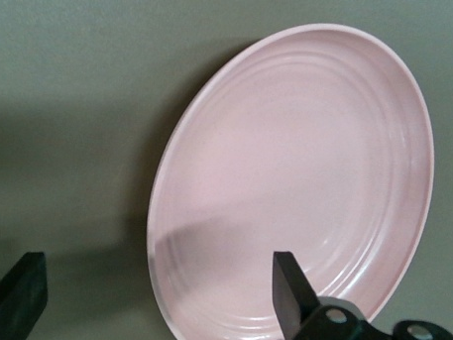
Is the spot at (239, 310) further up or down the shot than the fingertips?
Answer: down
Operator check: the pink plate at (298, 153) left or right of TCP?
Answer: right
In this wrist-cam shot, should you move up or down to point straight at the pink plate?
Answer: up
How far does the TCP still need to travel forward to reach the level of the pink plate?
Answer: 6.7 centimeters
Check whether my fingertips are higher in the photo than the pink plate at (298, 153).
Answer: no
